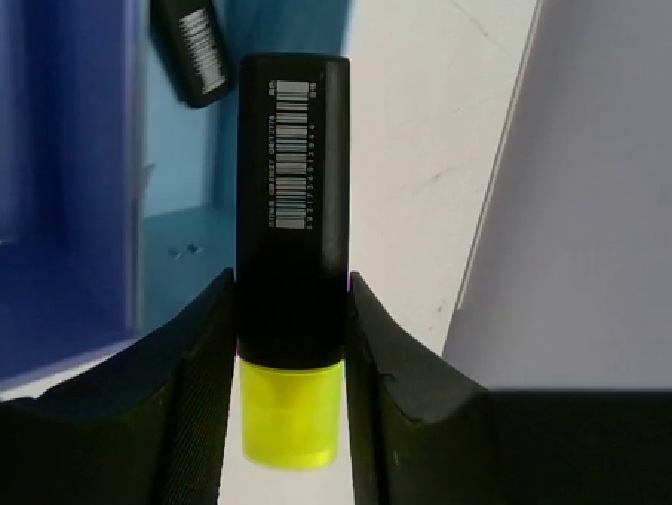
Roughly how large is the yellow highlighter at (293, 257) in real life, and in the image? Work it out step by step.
Physical size: about 9.4 cm
Opposite edges: (293, 55), (293, 468)
Apparent size = 468 - 55 = 413 px
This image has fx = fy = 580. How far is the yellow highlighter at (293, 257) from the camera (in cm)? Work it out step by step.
Distance = focal length * physical size / apparent size = 580 * 9.4 / 413 = 13.2 cm
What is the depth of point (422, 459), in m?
0.049
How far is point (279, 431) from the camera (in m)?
0.135
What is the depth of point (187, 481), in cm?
8.7
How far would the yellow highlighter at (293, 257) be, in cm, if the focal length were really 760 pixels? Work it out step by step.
Distance = focal length * physical size / apparent size = 760 * 9.4 / 413 = 17.3 cm
